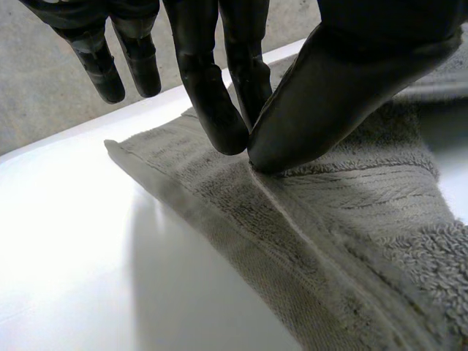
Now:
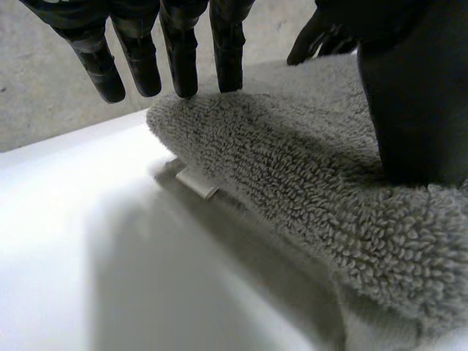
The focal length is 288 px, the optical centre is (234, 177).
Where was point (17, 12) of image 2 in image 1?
out of view
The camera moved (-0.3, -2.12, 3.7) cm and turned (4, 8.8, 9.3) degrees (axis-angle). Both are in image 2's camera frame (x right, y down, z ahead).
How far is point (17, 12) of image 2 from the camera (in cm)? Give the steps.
Same point in image 1: out of view, so can't triangulate
Depth ≈ 47.2 cm
